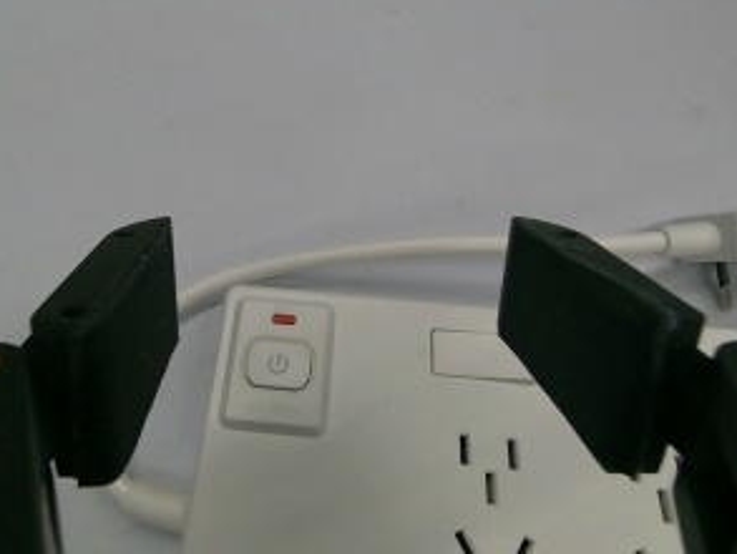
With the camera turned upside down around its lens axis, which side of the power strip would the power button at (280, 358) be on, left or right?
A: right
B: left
A
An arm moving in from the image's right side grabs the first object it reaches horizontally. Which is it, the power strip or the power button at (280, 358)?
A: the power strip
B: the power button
A
